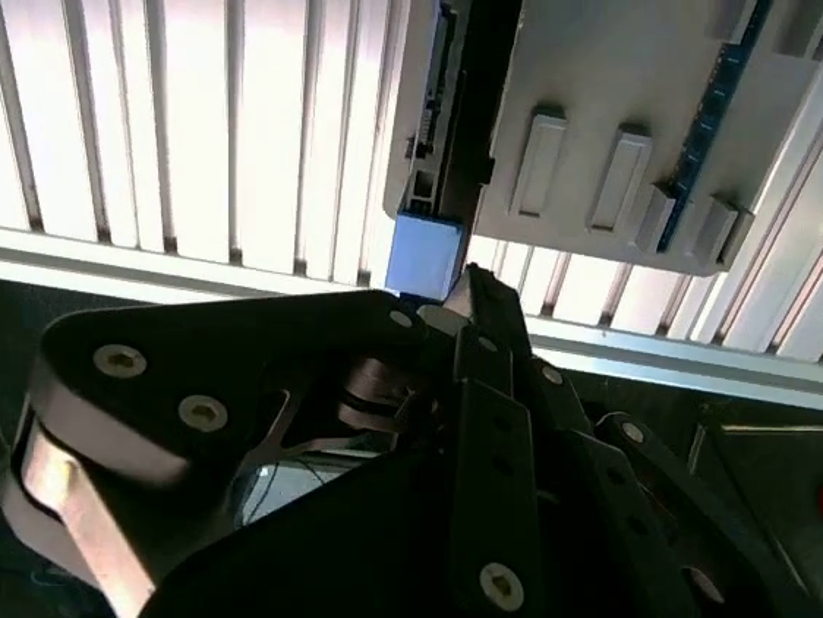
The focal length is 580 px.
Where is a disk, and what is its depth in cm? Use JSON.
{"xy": [422, 257], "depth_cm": 18.5}
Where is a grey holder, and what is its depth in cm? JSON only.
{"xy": [620, 75], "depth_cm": 29.0}
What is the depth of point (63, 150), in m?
0.321
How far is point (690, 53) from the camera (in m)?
0.285
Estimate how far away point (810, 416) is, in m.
1.242
